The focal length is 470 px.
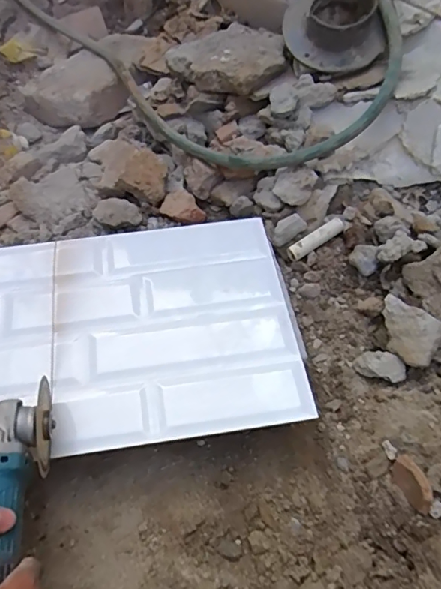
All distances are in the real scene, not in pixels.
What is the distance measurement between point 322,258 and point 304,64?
0.331 meters

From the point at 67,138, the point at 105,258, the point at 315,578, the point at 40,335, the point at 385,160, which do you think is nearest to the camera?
the point at 315,578

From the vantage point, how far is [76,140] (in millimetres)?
856

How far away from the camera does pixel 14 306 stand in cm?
60.0

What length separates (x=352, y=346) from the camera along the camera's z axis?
0.655 meters

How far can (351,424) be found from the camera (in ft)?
1.986

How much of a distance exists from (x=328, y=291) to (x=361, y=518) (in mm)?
291

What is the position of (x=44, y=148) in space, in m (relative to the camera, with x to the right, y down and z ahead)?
(-0.332, -0.276, 0.874)

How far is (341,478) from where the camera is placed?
0.574m

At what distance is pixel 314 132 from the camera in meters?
0.730

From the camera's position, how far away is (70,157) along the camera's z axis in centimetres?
85.1

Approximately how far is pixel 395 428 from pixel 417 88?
474mm

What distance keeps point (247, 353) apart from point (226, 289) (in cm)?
9.3

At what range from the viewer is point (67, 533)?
1.780 ft

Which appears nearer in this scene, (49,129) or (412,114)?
(412,114)

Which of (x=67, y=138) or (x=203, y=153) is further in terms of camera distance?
(x=67, y=138)

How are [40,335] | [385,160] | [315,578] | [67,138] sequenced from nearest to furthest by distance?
[315,578] → [40,335] → [385,160] → [67,138]

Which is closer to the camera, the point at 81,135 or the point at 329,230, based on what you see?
the point at 329,230

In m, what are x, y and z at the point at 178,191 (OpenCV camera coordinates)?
(-0.066, -0.162, 0.740)

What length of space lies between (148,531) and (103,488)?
0.073 meters

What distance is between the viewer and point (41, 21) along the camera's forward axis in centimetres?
117.4

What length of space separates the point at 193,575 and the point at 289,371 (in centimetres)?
24.8

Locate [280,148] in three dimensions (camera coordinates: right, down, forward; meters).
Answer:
(0.092, -0.224, 0.726)
